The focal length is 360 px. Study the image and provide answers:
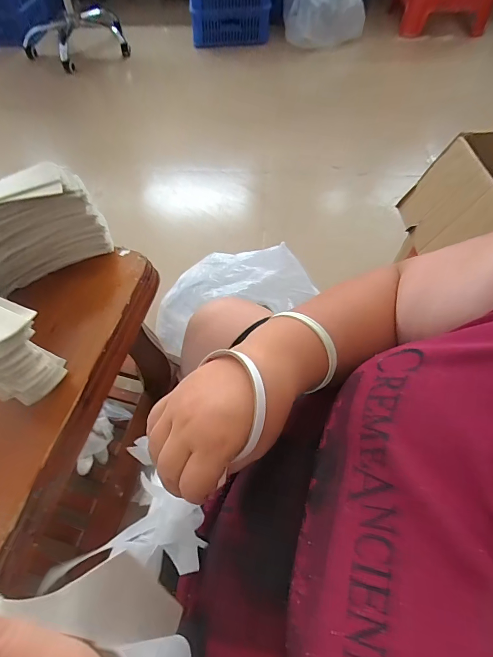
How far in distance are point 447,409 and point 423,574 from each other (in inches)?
3.35

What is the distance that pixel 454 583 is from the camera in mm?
157

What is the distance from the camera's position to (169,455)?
0.231 m

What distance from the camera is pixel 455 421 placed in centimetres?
20.2

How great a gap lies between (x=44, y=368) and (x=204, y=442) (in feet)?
0.805

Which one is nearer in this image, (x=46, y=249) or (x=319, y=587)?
(x=319, y=587)

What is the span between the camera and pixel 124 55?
5.761 ft

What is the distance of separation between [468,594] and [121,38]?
2237 millimetres

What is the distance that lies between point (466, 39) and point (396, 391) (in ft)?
8.693

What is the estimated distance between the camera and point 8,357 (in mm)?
326

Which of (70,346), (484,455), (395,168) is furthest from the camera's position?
(395,168)

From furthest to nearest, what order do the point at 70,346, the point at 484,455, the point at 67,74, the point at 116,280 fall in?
1. the point at 67,74
2. the point at 116,280
3. the point at 70,346
4. the point at 484,455

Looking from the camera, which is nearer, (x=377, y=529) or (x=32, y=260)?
(x=377, y=529)

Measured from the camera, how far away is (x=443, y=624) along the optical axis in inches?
5.90

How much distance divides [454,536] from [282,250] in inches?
23.99

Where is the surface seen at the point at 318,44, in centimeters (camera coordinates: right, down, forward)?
(29.8, -123.2, 170.8)

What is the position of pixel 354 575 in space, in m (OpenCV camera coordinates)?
(0.053, 0.126, 0.180)

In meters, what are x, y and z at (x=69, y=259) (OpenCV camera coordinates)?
(-0.268, -0.101, 0.522)

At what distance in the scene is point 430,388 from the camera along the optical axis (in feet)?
0.724

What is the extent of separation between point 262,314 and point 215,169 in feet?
3.335

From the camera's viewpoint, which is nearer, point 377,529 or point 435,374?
point 377,529

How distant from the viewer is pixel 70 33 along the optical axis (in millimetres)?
1615

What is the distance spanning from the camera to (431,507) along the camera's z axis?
0.586ft
